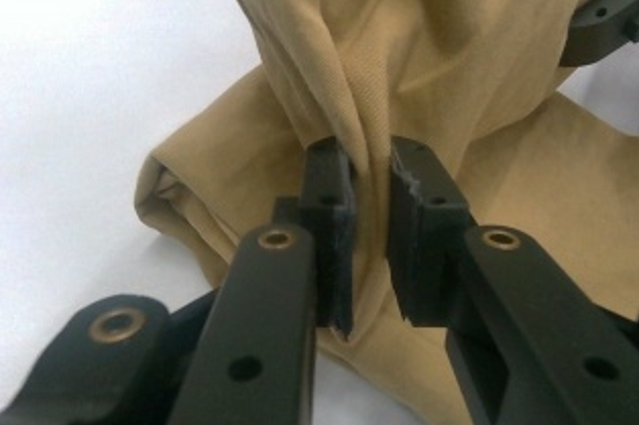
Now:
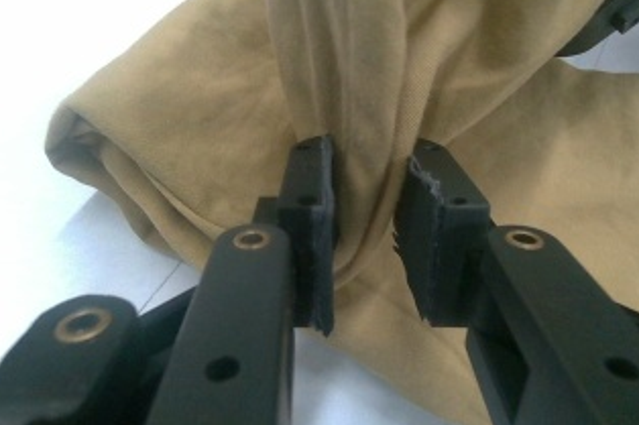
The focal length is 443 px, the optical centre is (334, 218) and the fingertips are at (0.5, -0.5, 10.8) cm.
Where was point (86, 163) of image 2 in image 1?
[169, 216]
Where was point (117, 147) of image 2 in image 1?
[193, 194]
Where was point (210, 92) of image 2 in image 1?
[276, 141]
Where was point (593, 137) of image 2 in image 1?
out of view
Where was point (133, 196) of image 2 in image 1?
[213, 245]
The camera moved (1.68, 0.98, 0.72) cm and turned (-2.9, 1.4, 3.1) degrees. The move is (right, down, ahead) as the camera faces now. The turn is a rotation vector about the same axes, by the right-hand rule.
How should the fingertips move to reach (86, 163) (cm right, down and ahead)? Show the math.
Match in image 1: (169, 216)
Lens distortion: small
Without the rotation = (169, 216) rotated by (2.9, -1.4, -3.1) degrees = (156, 203)
Shift in x = 156 - 86 = 70 px
Pixels from centre = 156 - 334 = -178 px
Depth = (focal length * move right - pixels from centre * move ahead) / shift = (443 * 1.68 - (-178) * 0.72) / 70 = (744.24 - (-128.16)) / 70 = 872.4 / 70 = 12.5 cm
Right of the camera = (x - centre x) * depth / focal length = (86 - 334) * 12.5 / 443 = -7.0 cm
Down from the camera = (y - centre y) * depth / focal length = (163 - 218) * 12.5 / 443 = -1.6 cm
Offset = (right, down, depth) - fingertips = (-7.0, -1.6, 12.5) - (0.5, -0.5, 10.8) = (-7.5, -1.1, 1.7) cm
If I closed now, would that point be between the fingertips? no
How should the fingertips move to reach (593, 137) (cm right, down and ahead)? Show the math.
Match in image 1: out of view, so can't triangulate
Estimated depth ≈ 17.8 cm
Right of the camera = (x - centre x) * depth / focal length = (593 - 334) * 17.8 / 443 = 10.4 cm
Down from the camera = (y - centre y) * depth / focal length = (137 - 218) * 17.8 / 443 = -3.3 cm
Offset = (right, down, depth) - fingertips = (10.4, -3.3, 17.8) - (0.5, -0.5, 10.8) = (9.9, -2.8, 7.0) cm
If I closed now, would that point be between the fingertips? no
